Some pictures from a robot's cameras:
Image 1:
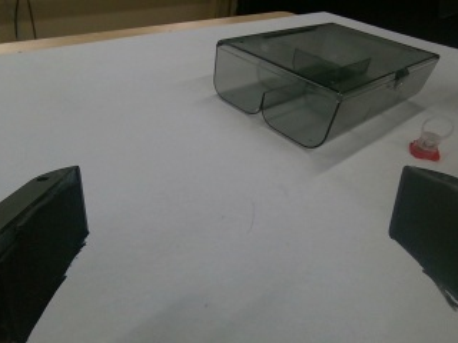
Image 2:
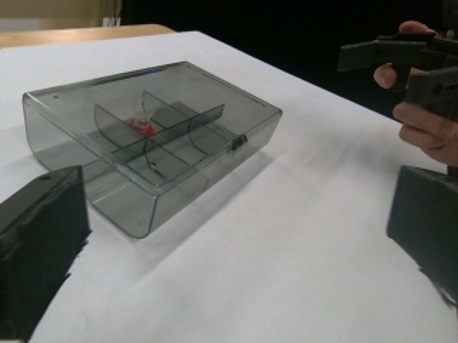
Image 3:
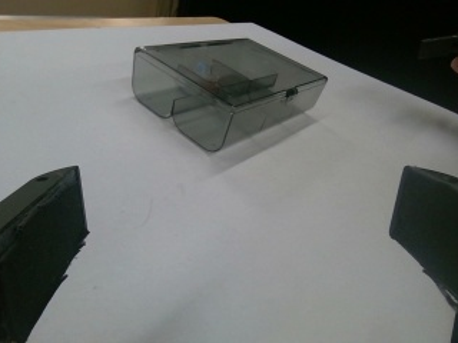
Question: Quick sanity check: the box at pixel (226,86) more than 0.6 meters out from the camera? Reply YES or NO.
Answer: NO

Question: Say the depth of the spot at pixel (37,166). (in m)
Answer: 0.202 meters

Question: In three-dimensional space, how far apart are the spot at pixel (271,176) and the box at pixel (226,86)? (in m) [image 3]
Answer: 0.085 meters

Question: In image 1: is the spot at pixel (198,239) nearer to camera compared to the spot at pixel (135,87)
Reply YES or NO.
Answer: YES

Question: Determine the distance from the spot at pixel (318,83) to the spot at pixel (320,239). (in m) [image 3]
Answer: 0.192 meters

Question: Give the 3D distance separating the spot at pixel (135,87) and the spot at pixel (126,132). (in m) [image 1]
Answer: 0.079 meters

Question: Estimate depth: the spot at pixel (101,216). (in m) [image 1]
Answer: 0.164 meters

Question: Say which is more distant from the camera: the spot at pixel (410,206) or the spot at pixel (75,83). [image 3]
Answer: the spot at pixel (75,83)

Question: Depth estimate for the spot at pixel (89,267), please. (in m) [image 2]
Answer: 0.169 meters

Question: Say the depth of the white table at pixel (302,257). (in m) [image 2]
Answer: 0.228 meters

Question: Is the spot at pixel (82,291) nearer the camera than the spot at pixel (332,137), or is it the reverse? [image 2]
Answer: the spot at pixel (82,291)

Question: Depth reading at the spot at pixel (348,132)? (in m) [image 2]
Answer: 0.439 meters

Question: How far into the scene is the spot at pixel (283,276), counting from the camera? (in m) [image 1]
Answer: 0.152 meters

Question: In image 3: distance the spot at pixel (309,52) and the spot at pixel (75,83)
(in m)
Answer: 0.486 meters

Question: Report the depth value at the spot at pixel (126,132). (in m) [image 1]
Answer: 0.231 meters

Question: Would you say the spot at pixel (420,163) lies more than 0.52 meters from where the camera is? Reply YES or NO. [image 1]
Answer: NO

